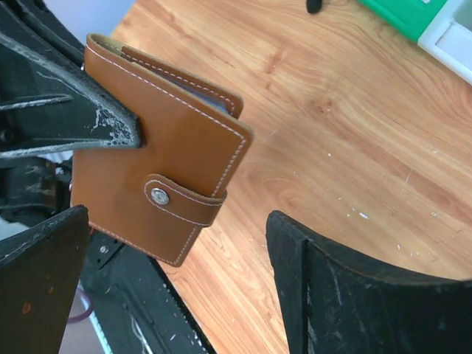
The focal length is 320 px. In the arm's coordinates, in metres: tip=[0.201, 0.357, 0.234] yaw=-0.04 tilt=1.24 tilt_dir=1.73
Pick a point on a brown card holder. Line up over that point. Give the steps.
Brown card holder: at (150, 188)
Going straight down, the gripper lands at: (180, 214)
Gap right in the picture ≈ -0.010 m
Gap up in the picture ≈ 0.012 m
Picture right, in the arm's axes = (cos(yaw), sin(yaw)) = (cos(-0.04), sin(-0.04)) = (0.999, -0.040)
Picture up, in the arm's axes = (-sin(yaw), cos(yaw)) = (0.040, 0.999)
Move = gap right * picture right + gap up * picture up = -0.010 * (0.999, -0.040) + 0.012 * (0.040, 0.999) = (-0.010, 0.012) m
Target = tip + move = (0.201, 0.357) + (-0.010, 0.012) = (0.191, 0.369) m
Distance to move = sqrt((-0.010)^2 + 0.012^2) = 0.016 m
Already lined up (within 0.02 m)? 0.016 < 0.02, so yes
